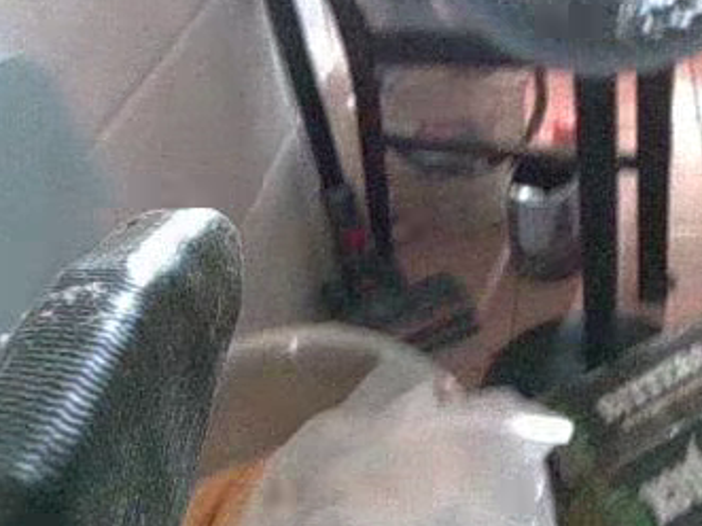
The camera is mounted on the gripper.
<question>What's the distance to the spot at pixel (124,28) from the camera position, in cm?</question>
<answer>about 72.2 cm</answer>
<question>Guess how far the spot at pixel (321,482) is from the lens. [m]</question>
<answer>about 0.550 m</answer>
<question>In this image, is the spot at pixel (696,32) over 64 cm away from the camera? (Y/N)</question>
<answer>N</answer>
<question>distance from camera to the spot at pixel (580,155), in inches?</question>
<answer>about 29.2 in</answer>
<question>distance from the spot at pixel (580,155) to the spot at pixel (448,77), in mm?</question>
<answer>about 324 mm</answer>
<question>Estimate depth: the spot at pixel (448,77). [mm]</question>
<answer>about 1026 mm</answer>
